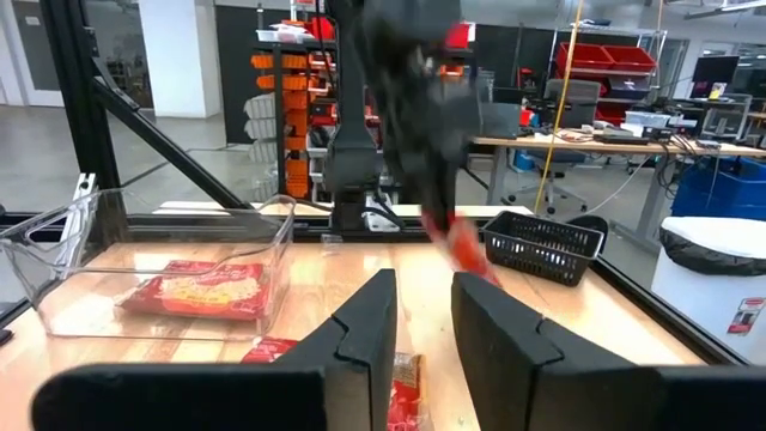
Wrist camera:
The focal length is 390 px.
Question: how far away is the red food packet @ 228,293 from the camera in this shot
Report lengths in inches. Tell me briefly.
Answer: 14.7 in.

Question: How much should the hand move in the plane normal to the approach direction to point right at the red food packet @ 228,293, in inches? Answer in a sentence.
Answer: The gripper should go 6.5 in to the left and 5.7 in down.

